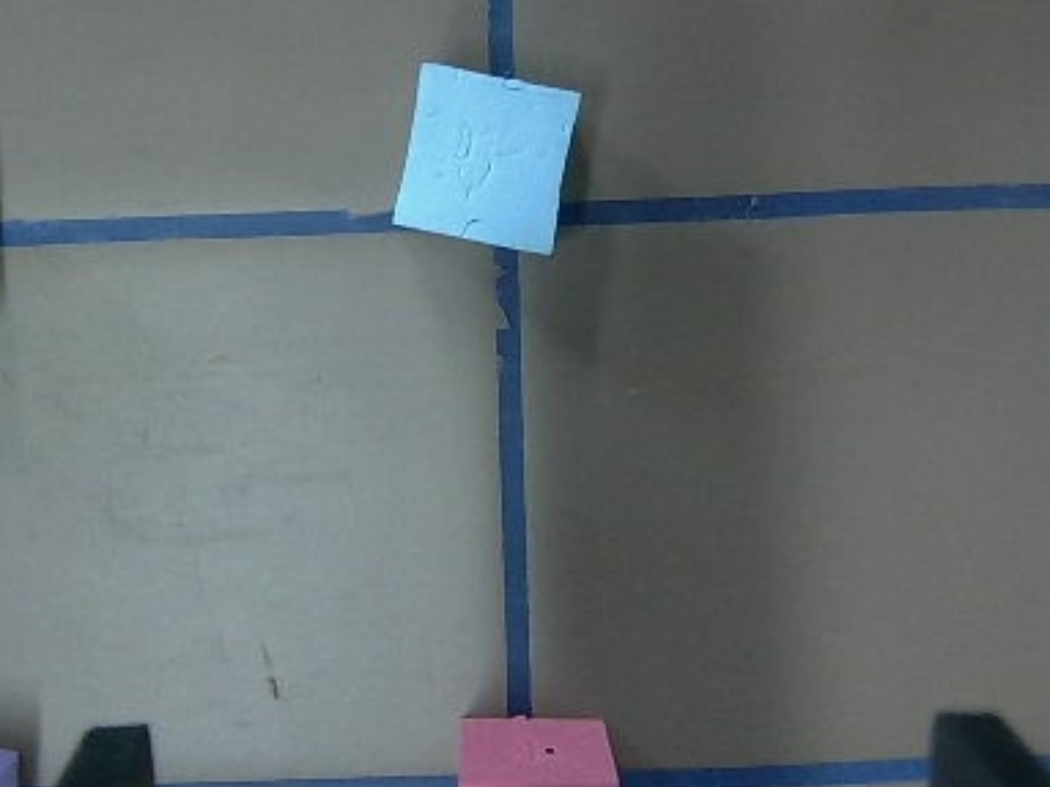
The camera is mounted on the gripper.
Can the hand, opened 92 millimeters, get around the blue block at x=486, y=163?
Yes.
